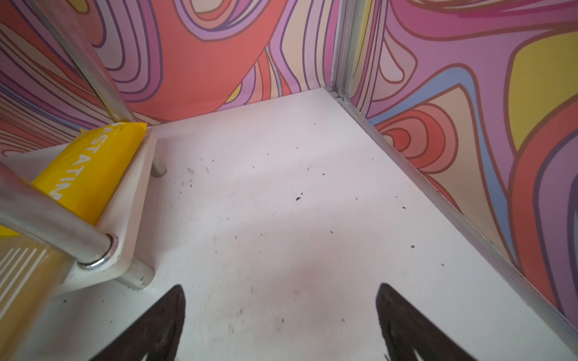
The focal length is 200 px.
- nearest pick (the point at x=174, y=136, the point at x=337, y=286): point at x=337, y=286
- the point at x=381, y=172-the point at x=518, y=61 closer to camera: point at x=518, y=61
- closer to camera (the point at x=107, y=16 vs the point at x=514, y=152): point at x=514, y=152
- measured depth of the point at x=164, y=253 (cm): 23.6
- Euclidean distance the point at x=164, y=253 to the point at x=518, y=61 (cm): 41.3
